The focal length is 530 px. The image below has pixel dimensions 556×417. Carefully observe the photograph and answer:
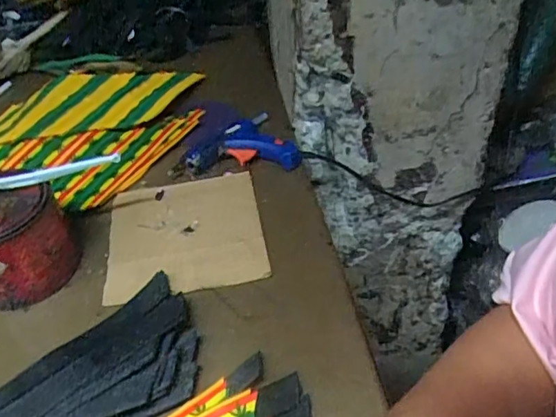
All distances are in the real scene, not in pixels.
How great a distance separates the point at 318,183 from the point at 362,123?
125 millimetres

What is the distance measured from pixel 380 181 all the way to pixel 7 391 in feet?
1.410

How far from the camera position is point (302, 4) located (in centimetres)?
49.8

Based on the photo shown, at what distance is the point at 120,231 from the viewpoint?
54.4 cm

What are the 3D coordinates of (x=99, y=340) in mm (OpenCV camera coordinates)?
(-145, 107, 423)

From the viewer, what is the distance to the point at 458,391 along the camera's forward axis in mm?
288

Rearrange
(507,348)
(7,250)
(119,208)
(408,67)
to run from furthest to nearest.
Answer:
(119,208), (408,67), (7,250), (507,348)

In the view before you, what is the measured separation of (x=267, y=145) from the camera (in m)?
0.607

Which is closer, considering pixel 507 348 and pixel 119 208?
pixel 507 348

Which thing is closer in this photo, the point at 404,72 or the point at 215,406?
the point at 215,406

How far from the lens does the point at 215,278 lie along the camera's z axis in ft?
1.596

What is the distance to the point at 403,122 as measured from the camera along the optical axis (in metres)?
0.564

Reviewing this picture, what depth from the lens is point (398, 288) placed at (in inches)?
29.76

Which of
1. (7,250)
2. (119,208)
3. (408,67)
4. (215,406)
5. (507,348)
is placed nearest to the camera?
(507,348)

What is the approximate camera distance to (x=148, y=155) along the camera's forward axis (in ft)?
2.036

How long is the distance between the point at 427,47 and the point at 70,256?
0.393m

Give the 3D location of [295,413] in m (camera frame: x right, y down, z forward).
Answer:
(0.012, 0.147, 0.381)

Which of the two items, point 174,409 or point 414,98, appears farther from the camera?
point 414,98

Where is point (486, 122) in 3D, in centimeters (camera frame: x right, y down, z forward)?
(22.7, -9.4, 59.0)

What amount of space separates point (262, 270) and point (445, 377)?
227 mm

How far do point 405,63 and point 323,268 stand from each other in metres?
0.212

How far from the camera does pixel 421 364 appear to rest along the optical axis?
88.4cm

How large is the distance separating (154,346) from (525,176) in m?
0.642
